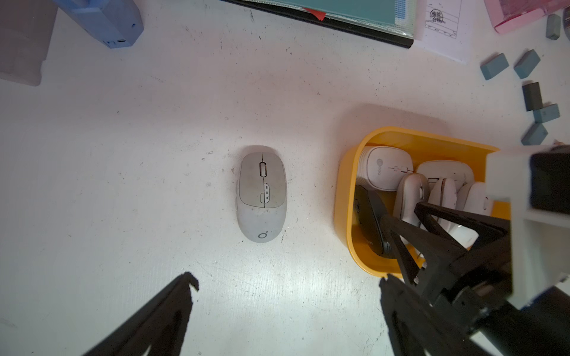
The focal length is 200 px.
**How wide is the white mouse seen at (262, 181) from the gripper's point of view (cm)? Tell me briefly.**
Best guess: 6.0 centimeters.

